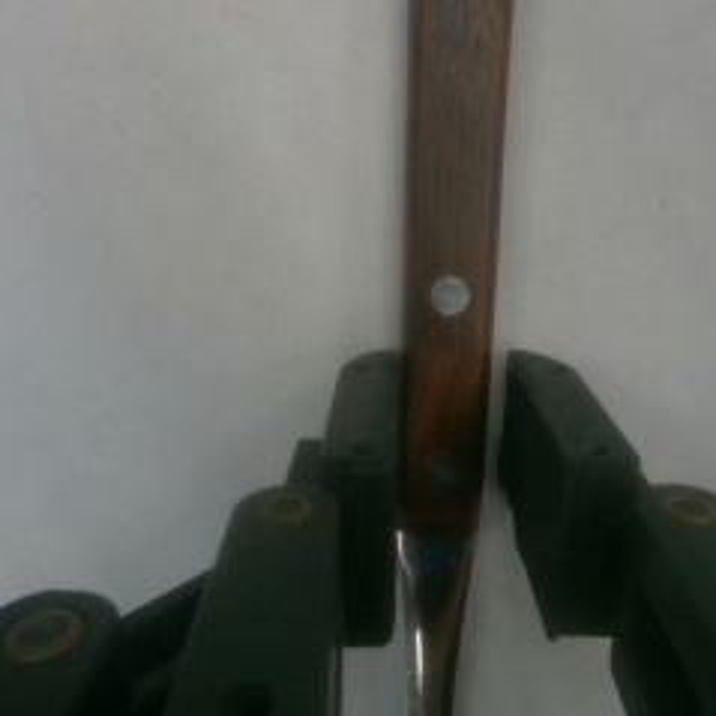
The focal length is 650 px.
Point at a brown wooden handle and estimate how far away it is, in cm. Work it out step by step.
Location: (459, 52)
Endpoints: (405, 265), (495, 267)
Apparent size = sqrt((495 - 405)^2 + (267 - 265)^2) = 90 px
True size: about 1.2 cm
Distance = focal length * true size / apparent size = 650 * 1.2 / 90 = 8.7 cm
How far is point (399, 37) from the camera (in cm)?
10.8
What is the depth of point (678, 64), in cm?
10.7
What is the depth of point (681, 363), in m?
0.110
